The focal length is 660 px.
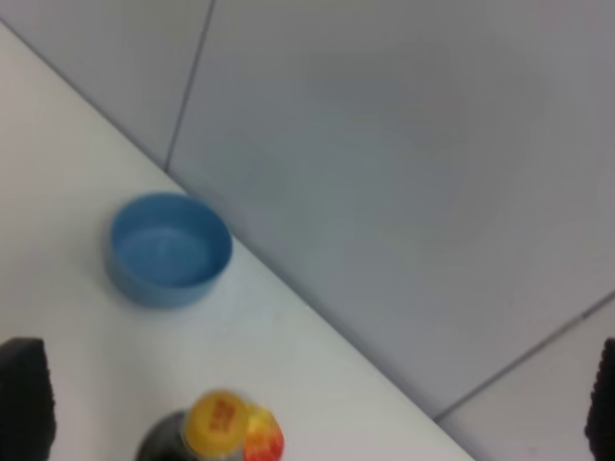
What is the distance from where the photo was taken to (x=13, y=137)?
653 millimetres

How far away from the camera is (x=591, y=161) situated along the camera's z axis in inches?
15.23

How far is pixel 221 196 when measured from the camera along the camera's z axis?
64.5 cm

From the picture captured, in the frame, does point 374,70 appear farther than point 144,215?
No

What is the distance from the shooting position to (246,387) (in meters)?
0.57

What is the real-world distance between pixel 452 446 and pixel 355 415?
9.6 cm

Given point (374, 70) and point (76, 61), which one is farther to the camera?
point (76, 61)

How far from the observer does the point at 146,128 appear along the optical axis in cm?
67.2

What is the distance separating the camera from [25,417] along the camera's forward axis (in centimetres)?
10.9

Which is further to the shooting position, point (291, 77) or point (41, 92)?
point (41, 92)

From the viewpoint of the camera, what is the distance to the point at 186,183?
67.3 centimetres

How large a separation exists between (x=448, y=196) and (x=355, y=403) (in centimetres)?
23.2

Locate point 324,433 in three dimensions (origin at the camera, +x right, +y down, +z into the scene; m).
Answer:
(0.014, 0.174, 0.569)

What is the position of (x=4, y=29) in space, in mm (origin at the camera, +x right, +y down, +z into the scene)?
(-338, -225, 744)

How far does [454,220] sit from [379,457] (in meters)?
0.23

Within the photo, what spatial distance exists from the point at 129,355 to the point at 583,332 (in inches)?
13.83

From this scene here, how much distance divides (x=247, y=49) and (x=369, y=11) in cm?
12.7

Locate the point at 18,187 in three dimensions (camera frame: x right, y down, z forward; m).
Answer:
(-0.267, -0.040, 0.617)

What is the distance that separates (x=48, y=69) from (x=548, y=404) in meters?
0.60

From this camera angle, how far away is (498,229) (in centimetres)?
45.3

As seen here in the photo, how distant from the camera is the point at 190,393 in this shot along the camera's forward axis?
54.8 centimetres
